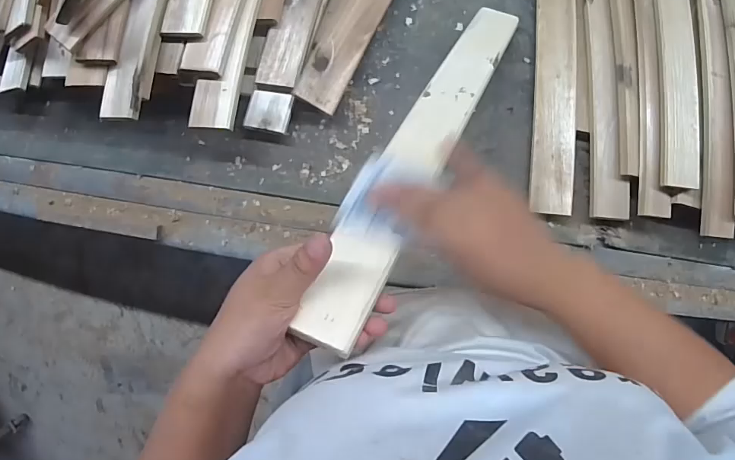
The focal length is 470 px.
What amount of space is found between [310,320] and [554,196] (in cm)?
33.0

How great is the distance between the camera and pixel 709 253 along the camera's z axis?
51.5 centimetres

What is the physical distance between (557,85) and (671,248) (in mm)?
263

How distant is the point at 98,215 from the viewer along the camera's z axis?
21.33 inches

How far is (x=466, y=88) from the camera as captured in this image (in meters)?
0.430

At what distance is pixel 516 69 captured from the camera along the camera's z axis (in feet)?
1.741

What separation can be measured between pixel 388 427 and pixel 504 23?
482 mm

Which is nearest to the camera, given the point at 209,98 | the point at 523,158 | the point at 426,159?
the point at 426,159

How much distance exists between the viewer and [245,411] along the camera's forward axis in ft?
0.985

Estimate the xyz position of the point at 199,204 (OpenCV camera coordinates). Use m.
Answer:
(-0.205, -0.030, 0.541)

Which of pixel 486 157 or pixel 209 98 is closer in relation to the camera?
pixel 209 98

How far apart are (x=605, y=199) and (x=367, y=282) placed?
0.327m

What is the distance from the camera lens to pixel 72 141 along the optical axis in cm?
55.9

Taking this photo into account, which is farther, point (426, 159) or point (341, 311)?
point (426, 159)

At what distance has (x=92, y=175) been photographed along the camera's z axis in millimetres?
557

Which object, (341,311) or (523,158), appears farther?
(523,158)

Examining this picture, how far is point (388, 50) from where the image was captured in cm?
53.8

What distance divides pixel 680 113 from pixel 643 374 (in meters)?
0.325

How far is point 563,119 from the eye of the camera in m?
0.496

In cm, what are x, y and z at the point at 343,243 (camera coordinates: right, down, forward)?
(-1.7, 1.0, 33.3)

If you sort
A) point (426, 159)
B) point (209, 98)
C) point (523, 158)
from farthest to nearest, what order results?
point (523, 158)
point (209, 98)
point (426, 159)

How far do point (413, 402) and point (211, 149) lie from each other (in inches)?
16.66

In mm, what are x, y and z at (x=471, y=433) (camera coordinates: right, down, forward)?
(48, 99, 207)
